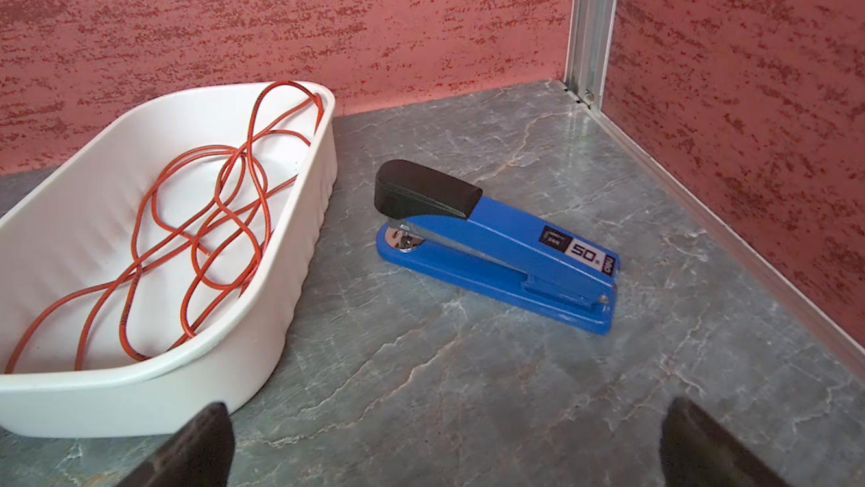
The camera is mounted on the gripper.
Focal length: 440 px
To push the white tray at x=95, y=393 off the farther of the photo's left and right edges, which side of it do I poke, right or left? left
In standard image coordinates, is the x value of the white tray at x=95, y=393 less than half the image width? yes
